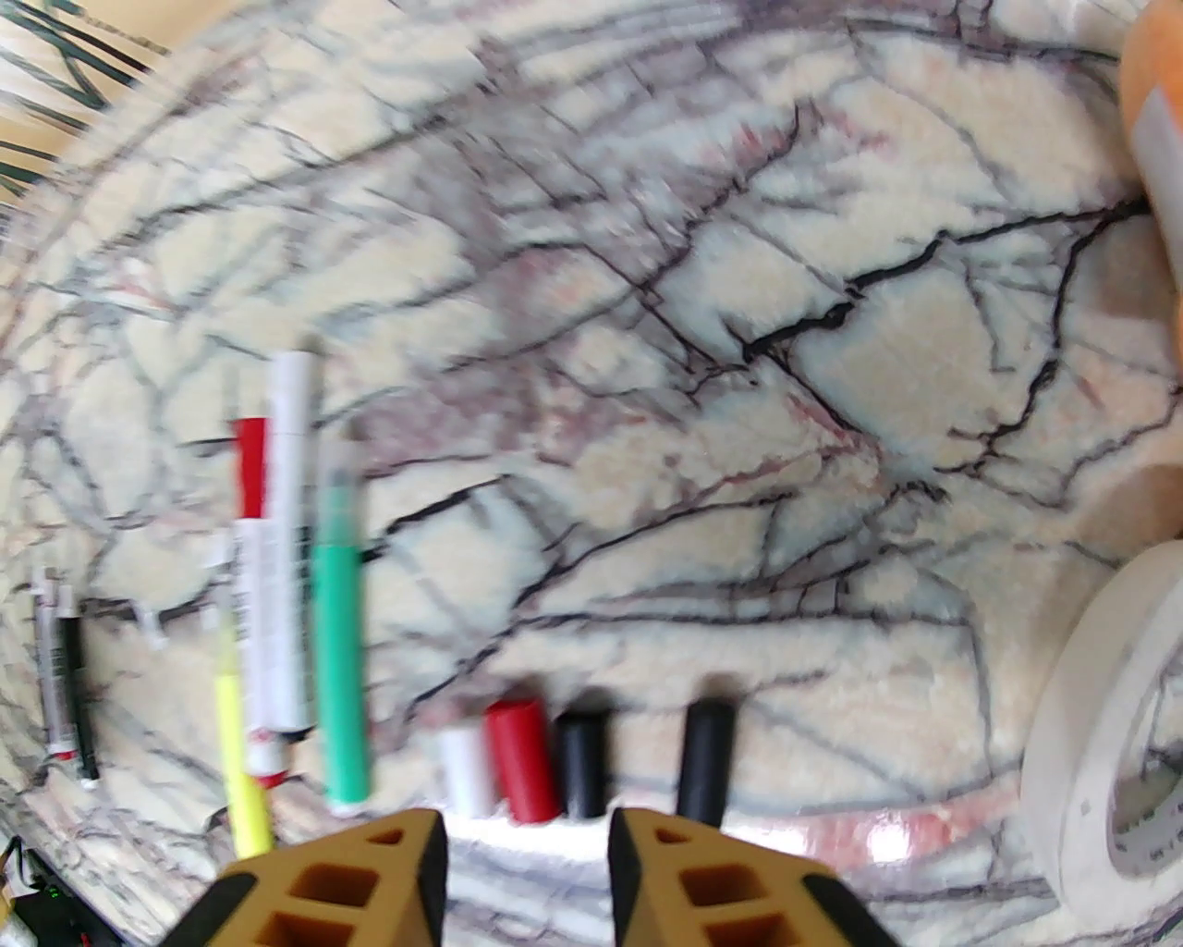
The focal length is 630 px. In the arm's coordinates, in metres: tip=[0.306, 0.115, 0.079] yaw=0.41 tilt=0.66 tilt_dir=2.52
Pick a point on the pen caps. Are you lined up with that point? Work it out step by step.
Pen caps: at (521, 758)
Going straight down, the gripper lands at: (652, 674)
Gap right in the picture ≈ -0.033 m
Gap up in the picture ≈ -0.024 m
Picture right, in the arm's axes = (cos(yaw), sin(yaw)) = (cos(0.41), sin(0.41)) = (0.917, 0.399)
Picture up, in the arm's axes = (-sin(yaw), cos(yaw)) = (-0.399, 0.917)
Move = gap right × picture right + gap up × picture up = -0.033 × (0.917, 0.399) + (-0.024) × (-0.399, 0.917) = (-0.021, -0.035) m
New position = tip + move = (0.306, 0.115) + (-0.021, -0.035) = (0.285, 0.080) m
Length of the move = √((-0.021)² + (-0.035)²) = 0.041 m
Lined up (within 0.02 m)? 0.041 ≥ 0.02, so no
